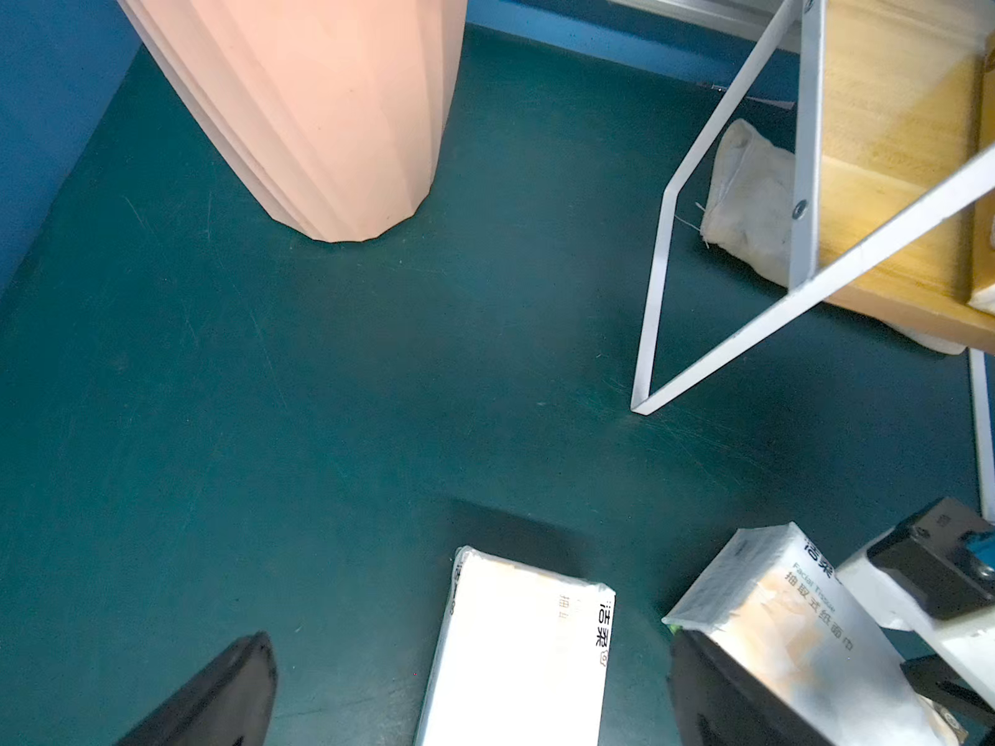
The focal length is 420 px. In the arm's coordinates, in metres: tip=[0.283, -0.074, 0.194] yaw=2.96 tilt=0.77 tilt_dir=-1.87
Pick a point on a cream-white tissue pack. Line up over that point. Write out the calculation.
Cream-white tissue pack: at (515, 687)
Where the gripper would land: (440, 563)
Offset right in the image ≈ 0.036 m
Offset up in the image ≈ -0.052 m
Image right, in the arm's axes = (cos(yaw), sin(yaw)) = (cos(2.96), sin(2.96)) = (-0.984, 0.181)
Image up, in the arm's axes = (-sin(yaw), cos(yaw)) = (-0.181, -0.984)
Move = offset right × image right + offset up × image up = 0.036 × (-0.984, 0.181) + (-0.052) × (-0.181, -0.984) = (-0.026, 0.058) m
Target = tip + move = (0.283, -0.074) + (-0.026, 0.058) = (0.257, -0.016) m
Length of the move = √((-0.026)² + 0.058²) = 0.064 m
Lined up already (within 0.02 m)? 0.064 ≥ 0.02, so no
